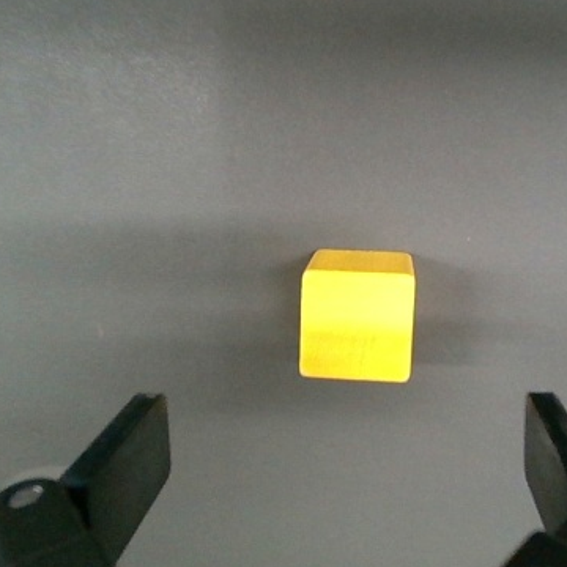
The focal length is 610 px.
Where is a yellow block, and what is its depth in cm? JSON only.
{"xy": [358, 295], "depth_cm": 26.6}
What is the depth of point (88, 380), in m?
0.327
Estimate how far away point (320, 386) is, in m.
0.325
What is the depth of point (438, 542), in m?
0.333
